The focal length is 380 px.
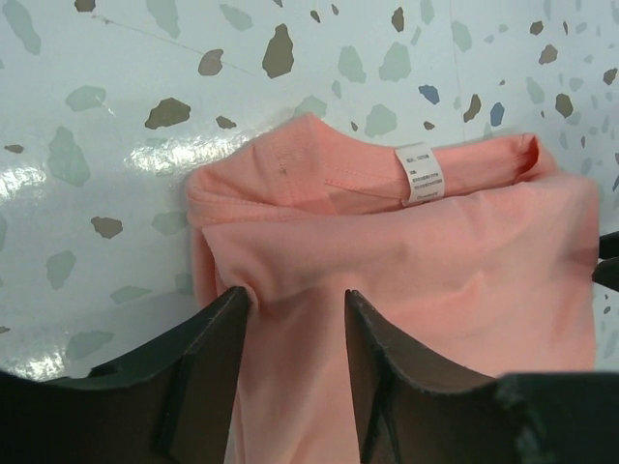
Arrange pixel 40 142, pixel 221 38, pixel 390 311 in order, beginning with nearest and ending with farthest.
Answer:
pixel 40 142 < pixel 221 38 < pixel 390 311

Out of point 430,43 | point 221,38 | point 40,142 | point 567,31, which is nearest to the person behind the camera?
point 40,142

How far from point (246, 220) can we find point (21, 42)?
0.10 metres

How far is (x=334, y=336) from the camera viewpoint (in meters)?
0.17

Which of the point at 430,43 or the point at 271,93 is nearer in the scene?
the point at 271,93

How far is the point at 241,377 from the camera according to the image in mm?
155

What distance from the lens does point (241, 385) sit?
0.15 meters

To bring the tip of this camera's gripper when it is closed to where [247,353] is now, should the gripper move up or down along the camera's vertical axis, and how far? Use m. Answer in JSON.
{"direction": "down", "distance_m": 0.024}

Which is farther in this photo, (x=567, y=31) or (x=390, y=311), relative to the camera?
(x=567, y=31)

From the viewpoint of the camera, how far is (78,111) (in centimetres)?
14.2

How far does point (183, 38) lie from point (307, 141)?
0.218ft

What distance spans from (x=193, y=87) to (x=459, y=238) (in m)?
0.14

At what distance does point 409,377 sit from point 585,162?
302 mm

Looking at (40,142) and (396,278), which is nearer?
(40,142)

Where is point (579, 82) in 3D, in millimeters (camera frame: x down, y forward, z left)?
(-112, 274, -194)

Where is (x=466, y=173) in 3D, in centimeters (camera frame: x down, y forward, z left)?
(-3.7, 22.3, -9.0)

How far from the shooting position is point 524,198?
0.649 ft

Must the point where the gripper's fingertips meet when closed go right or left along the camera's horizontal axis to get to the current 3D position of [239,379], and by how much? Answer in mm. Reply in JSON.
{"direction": "left", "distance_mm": 23}

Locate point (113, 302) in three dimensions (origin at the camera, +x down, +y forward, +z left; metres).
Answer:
(0.027, 0.153, 0.083)

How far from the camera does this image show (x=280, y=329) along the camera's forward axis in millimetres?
160

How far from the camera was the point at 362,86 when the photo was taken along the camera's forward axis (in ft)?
0.64

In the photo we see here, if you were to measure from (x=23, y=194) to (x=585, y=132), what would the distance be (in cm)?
35.1

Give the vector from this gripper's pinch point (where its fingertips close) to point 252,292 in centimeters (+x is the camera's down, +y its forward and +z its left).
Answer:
(-0.1, 0.5, 1.7)

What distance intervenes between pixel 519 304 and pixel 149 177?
211 mm

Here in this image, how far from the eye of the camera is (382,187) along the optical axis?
0.648 ft

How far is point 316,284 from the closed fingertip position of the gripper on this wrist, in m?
0.01

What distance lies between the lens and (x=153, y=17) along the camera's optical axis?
5.89 inches
